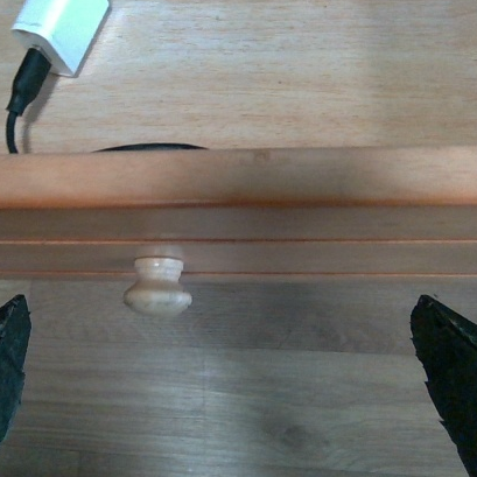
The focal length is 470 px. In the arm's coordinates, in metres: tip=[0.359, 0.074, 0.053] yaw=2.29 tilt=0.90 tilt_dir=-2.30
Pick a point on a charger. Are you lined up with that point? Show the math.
Charger: pixel (62, 12)
Going straight down, the gripper lands at: (235, 365)
Offset right in the image ≈ -0.071 m
Offset up in the image ≈ 0.142 m
Image right, in the arm's axes = (cos(yaw), sin(yaw)) = (cos(2.29), sin(2.29)) = (-0.659, 0.752)
Image up, in the arm's axes = (-sin(yaw), cos(yaw)) = (-0.752, -0.659)
Move = offset right × image right + offset up × image up = -0.071 × (-0.659, 0.752) + 0.142 × (-0.752, -0.659) = (-0.060, -0.147) m
Goal = tip + move = (0.359, 0.074) + (-0.060, -0.147) = (0.299, -0.073) m
Length of the move = √((-0.060)² + (-0.147)²) = 0.159 m
Lined up (within 0.02 m)? 0.159 ≥ 0.02, so no
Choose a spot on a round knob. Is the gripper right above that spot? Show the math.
Round knob: pixel (158, 285)
Going straight down, the gripper lands at: (235, 365)
Offset right in the image ≈ -0.022 m
Offset up in the image ≈ 0.016 m
Image right, in the arm's axes = (cos(yaw), sin(yaw)) = (cos(2.29), sin(2.29)) = (-0.659, 0.752)
Image up, in the arm's axes = (-sin(yaw), cos(yaw)) = (-0.752, -0.659)
Move = offset right × image right + offset up × image up = -0.022 × (-0.659, 0.752) + 0.016 × (-0.752, -0.659) = (0.002, -0.027) m
Goal = tip + move = (0.359, 0.074) + (0.002, -0.027) = (0.361, 0.047) m
Length of the move = √(0.002² + (-0.027)²) = 0.027 m
Lined up (within 0.02 m)? 0.027 ≥ 0.02, so no
